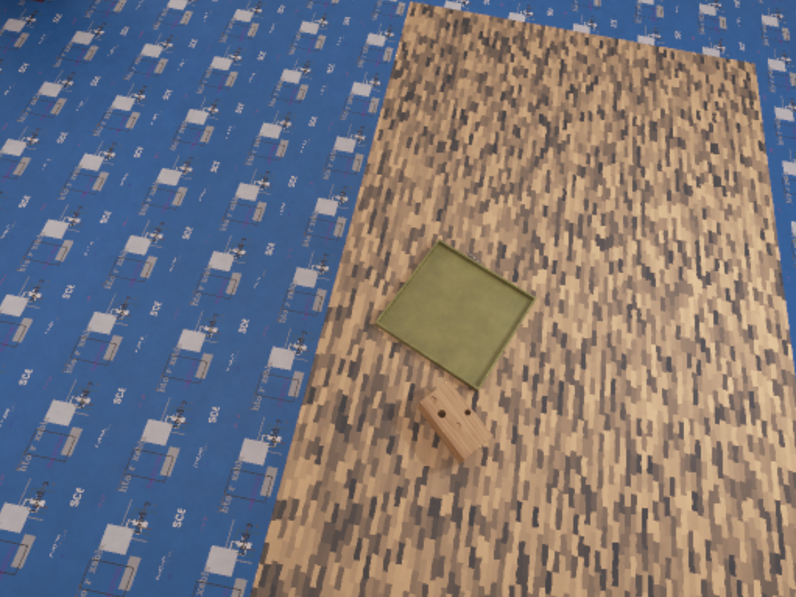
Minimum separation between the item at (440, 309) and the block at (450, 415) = 3.4 centimeters
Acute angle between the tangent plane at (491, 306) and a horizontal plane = 0°
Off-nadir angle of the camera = 25°
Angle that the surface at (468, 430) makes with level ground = 1°
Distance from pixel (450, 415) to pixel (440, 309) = 28.0 centimeters
